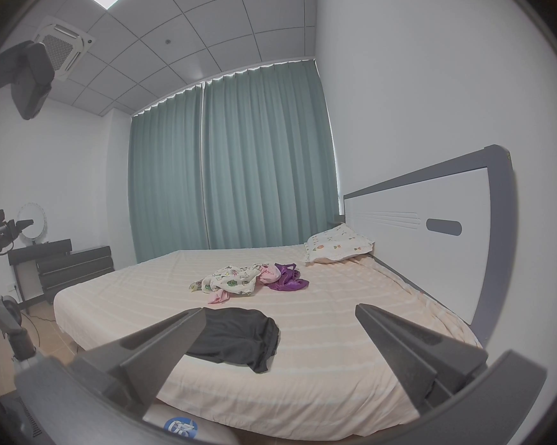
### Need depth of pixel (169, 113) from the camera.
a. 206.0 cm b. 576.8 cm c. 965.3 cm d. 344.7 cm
a

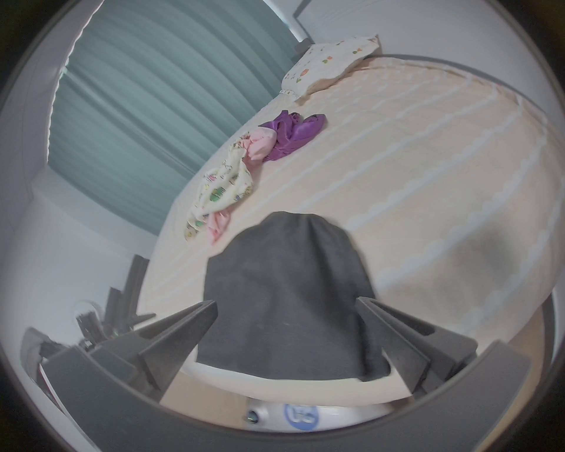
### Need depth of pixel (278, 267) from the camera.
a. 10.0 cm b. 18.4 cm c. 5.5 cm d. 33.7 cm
b

